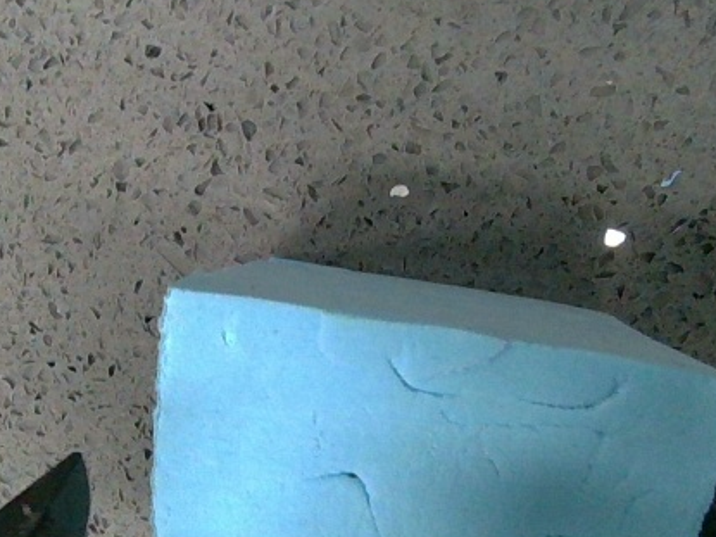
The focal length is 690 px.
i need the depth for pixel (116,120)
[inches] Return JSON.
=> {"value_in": 5.0}
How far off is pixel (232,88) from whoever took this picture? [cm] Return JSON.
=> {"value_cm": 12.5}
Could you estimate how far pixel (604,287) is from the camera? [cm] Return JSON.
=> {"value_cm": 12.1}
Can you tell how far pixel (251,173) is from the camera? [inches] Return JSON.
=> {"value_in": 4.9}
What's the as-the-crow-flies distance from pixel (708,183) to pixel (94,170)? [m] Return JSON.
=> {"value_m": 0.108}
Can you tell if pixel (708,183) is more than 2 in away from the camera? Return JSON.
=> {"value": true}
